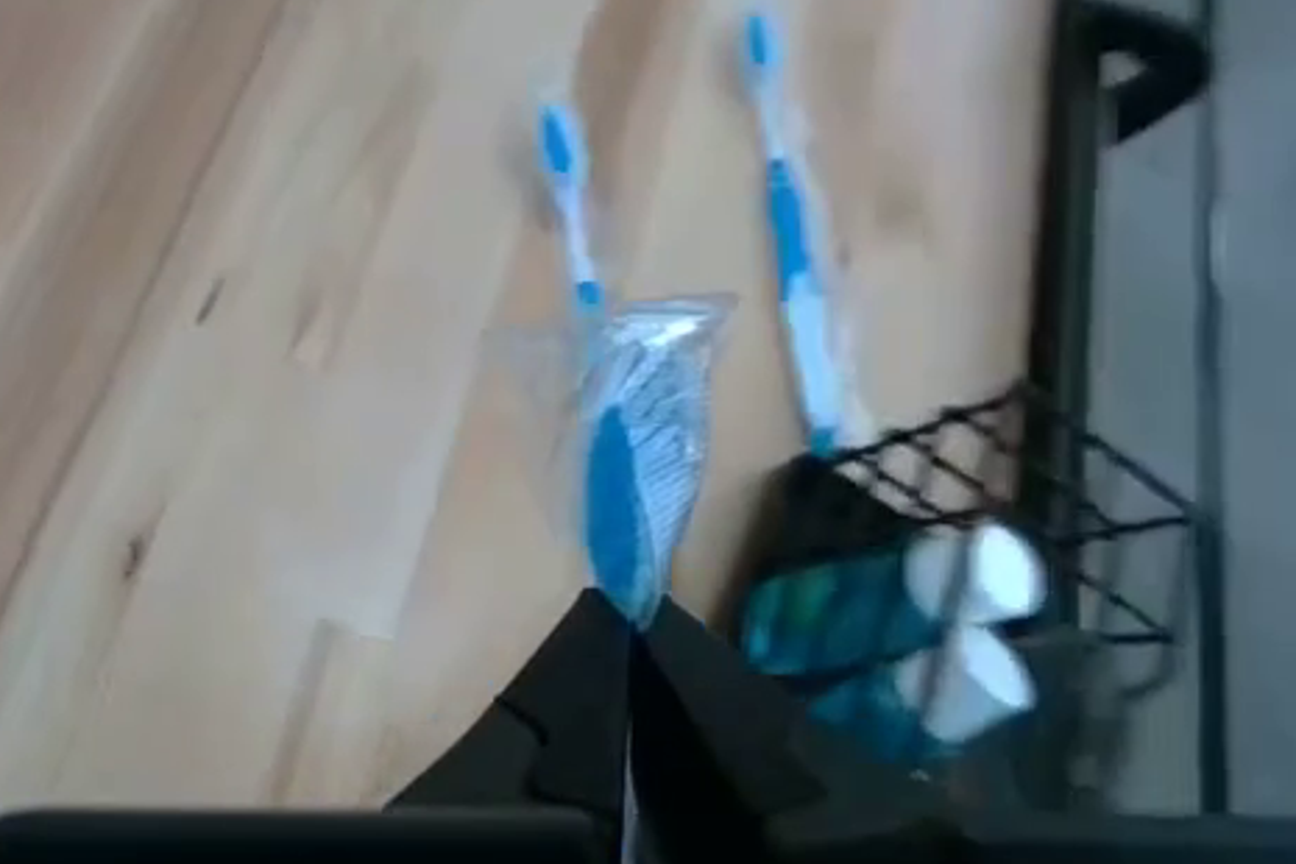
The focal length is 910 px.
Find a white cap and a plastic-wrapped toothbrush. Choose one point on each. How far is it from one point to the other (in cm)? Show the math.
White cap: pixel (1004, 578), depth ≈ 21.8 cm
Plastic-wrapped toothbrush: pixel (831, 411), depth ≈ 33.5 cm
Difference across the image ≈ 4.8 cm
Depth difference = 33.5 - 21.8 = 11.7 cm
Distance = √(difference across the image² + depth difference²) = √(4.8² + 11.7²) = 12.6 cm
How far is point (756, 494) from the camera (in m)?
0.319
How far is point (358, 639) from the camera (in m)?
0.256
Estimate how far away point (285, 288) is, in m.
0.272
